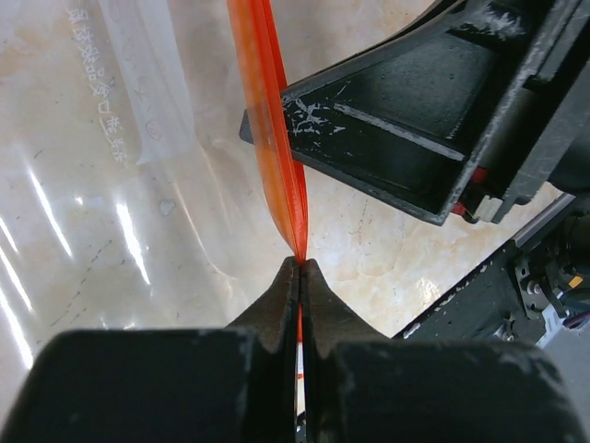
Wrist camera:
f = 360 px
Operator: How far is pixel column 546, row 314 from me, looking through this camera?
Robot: Pixel column 546, row 314 sits 368 millimeters from the camera.
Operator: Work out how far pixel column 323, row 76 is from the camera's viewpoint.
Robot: The image puts pixel column 323, row 76 at a depth of 122 millimeters.
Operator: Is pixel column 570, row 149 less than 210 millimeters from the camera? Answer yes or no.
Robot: yes
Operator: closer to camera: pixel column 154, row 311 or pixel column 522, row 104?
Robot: Of pixel column 154, row 311 and pixel column 522, row 104, nearest the camera position is pixel column 522, row 104.
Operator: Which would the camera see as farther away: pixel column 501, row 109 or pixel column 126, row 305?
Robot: Of pixel column 501, row 109 and pixel column 126, row 305, the one with the larger depth is pixel column 126, row 305.
